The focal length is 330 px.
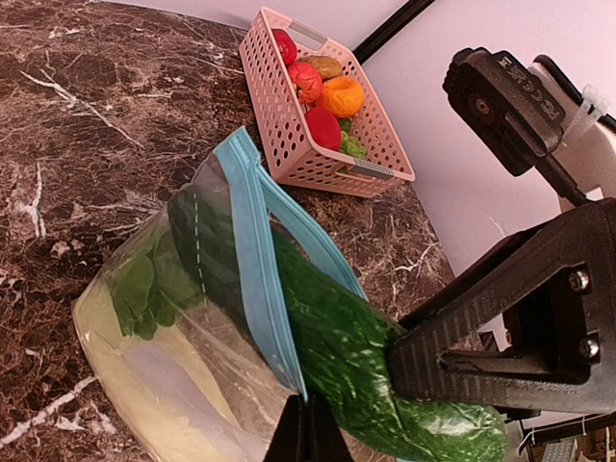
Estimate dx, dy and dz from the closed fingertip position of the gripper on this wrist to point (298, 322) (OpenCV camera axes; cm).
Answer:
(-0.3, -2.8, 0.2)

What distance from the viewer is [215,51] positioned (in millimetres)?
435

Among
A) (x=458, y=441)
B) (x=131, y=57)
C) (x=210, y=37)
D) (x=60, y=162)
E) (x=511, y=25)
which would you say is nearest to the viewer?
(x=458, y=441)

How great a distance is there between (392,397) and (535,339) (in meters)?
0.070

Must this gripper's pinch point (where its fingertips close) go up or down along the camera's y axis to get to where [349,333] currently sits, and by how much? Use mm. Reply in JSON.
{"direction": "up", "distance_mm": 25}

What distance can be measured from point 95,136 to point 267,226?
264 mm

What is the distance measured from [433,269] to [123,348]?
0.509m

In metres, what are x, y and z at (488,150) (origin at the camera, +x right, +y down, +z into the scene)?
(0.386, -0.167, 0.587)

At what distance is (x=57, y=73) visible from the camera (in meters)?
0.256

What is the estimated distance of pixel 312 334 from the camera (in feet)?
0.304

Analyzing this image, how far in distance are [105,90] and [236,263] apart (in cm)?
30.9

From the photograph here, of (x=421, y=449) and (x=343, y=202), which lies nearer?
(x=421, y=449)

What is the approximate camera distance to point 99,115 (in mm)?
274

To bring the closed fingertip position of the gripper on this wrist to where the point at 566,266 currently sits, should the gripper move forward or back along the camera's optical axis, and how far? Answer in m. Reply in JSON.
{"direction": "back", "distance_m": 0.021}

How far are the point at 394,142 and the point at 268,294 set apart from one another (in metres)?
0.447

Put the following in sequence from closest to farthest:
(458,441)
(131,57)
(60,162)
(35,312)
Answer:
(458,441), (35,312), (60,162), (131,57)

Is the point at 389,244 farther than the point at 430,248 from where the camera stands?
No

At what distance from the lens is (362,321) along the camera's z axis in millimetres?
93

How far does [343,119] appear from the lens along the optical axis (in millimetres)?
520

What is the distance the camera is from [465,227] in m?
0.645

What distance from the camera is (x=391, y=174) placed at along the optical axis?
1.339ft

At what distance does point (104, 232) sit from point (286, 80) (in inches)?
10.10

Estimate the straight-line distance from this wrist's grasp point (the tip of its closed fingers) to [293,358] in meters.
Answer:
0.020

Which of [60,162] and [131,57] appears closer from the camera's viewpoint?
[60,162]

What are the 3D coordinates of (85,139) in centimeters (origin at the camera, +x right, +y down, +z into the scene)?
(-20.0, -8.7, 25.5)

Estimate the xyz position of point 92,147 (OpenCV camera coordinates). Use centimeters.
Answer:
(-19.2, -7.8, 25.8)

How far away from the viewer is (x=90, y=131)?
26.3 cm
